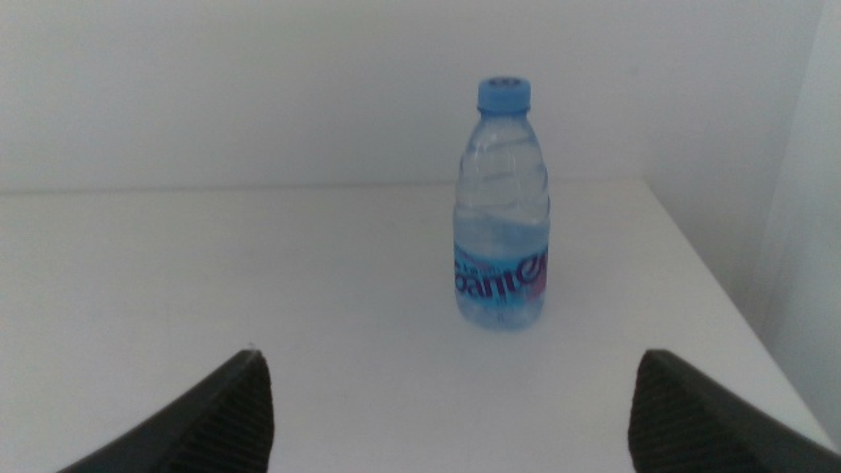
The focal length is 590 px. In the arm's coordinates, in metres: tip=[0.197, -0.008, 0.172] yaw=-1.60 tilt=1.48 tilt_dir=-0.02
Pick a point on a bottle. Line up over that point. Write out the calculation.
Bottle: pixel (501, 212)
Going straight down, the gripper lands: below the image
Error right in the image ≈ 0.042 m
Error up in the image ≈ 0.253 m
Image right, in the arm's axes = (cos(yaw), sin(yaw)) = (cos(-1.60), sin(-1.60)) = (-0.029, -1.000)
Image up, in the arm's axes = (-sin(yaw), cos(yaw)) = (1.000, -0.029)
Move = error right × image right + error up × image up = 0.042 × (-0.029, -1.000) + 0.253 × (1.000, -0.029) = (0.252, -0.049) m
Goal = tip + move = (0.197, -0.008) + (0.252, -0.049) = (0.449, -0.057) m
Distance to move = √(0.252² + (-0.049)²) = 0.257 m
Already lined up (within 0.02 m)? 0.257 ≥ 0.02, so no
